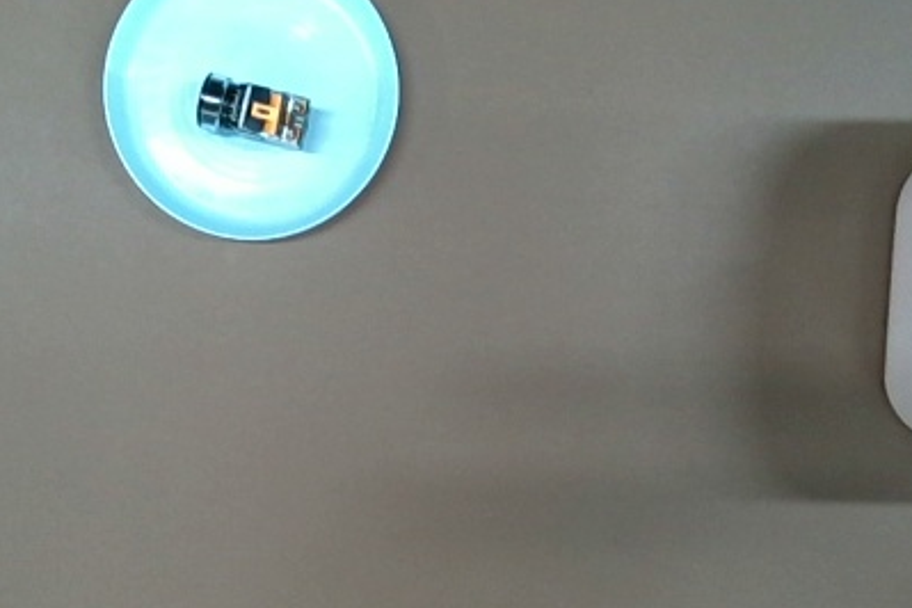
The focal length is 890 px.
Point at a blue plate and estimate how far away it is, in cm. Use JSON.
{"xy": [248, 12], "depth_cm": 56.3}
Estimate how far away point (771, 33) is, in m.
0.577
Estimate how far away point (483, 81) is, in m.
0.576
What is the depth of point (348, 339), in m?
0.589
